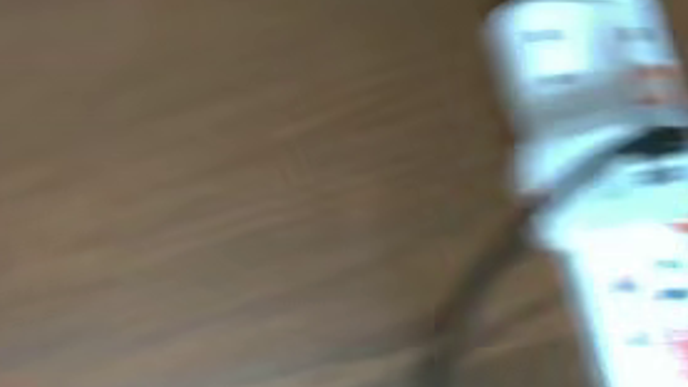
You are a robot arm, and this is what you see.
* **the spot at column 274, row 229 depth estimate:** 35 cm.
* **range to the spot at column 125, row 70:** 35 cm.
* **spatial distance the spot at column 125, row 70 to the spot at column 570, row 88:** 19 cm.
* **sensor-to-spot at column 58, row 343 distance:** 34 cm.
* **the spot at column 411, row 296 ↔ the spot at column 58, row 343 distance:** 14 cm.
* **the spot at column 570, row 88 camera range:** 33 cm.
* **the spot at column 165, row 323 camera depth:** 34 cm.
